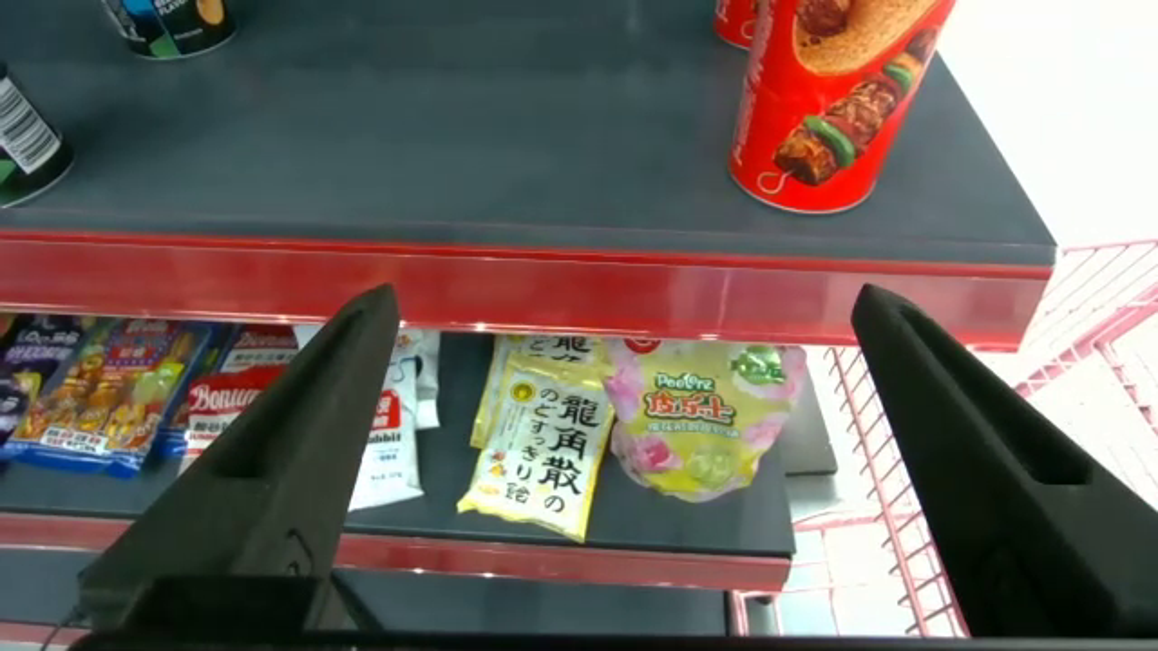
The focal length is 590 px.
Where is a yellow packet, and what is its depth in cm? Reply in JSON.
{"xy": [540, 458], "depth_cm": 61.1}
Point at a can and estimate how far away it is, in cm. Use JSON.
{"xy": [838, 62], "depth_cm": 20.4}
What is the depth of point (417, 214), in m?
0.259
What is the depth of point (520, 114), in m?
0.311
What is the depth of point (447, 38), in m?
0.373
